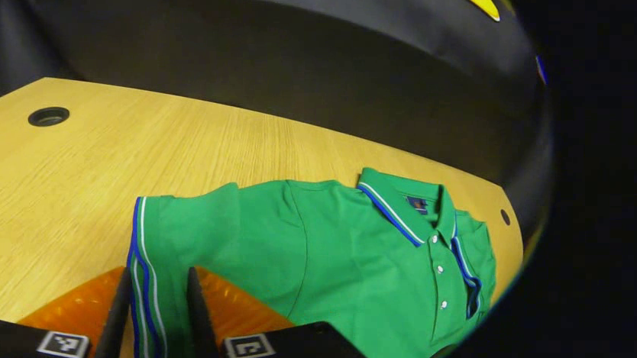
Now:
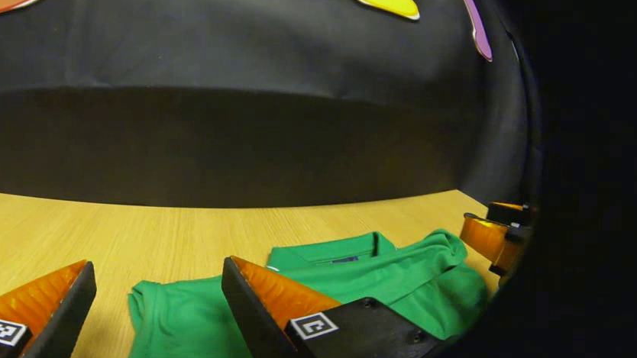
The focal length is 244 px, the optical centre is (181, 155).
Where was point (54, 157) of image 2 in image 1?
[168, 55]
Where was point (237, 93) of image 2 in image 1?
[351, 27]
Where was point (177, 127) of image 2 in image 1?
[296, 43]
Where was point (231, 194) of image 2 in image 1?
[328, 114]
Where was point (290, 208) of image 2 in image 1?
[371, 141]
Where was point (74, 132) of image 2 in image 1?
[196, 33]
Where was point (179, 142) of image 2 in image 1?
[295, 56]
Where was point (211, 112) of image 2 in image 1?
[328, 37]
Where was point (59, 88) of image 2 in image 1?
out of view
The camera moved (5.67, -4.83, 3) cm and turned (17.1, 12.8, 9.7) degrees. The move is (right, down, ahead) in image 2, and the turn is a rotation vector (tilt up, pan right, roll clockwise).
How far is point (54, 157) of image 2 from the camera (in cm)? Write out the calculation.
Same point in image 1: (168, 55)
Lens distortion: too large to triangulate
Estimated depth ~ 27.3 cm
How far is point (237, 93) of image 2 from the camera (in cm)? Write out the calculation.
Same point in image 1: (351, 27)
Lens distortion: too large to triangulate
Estimated depth ~ 22.9 cm
